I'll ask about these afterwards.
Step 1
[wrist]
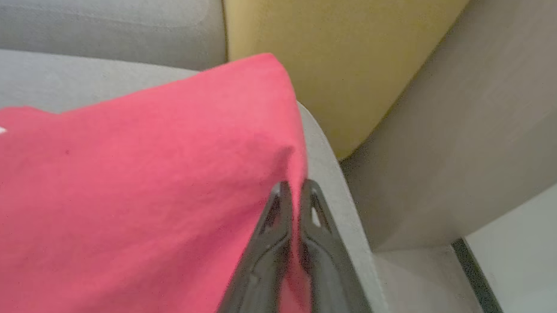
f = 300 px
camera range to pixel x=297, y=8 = 367 mm
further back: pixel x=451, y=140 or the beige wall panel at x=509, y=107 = pixel x=451, y=140
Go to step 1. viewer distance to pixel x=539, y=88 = 340 mm
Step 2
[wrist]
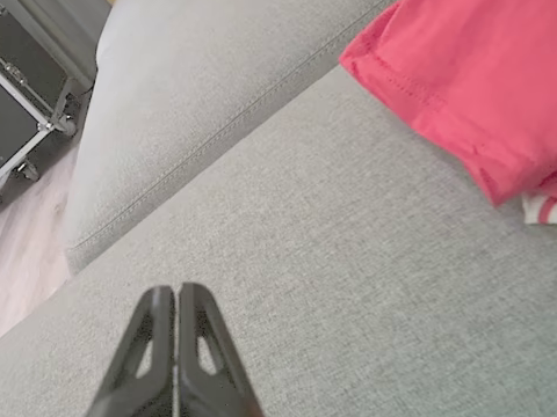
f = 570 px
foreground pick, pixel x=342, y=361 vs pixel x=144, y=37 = pixel x=342, y=361
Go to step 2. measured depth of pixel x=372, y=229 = 252 mm
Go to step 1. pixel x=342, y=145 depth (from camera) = 578 mm
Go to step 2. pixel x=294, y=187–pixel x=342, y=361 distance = 129 mm
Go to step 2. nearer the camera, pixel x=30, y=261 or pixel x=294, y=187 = pixel x=294, y=187
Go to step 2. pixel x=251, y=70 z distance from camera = 619 mm
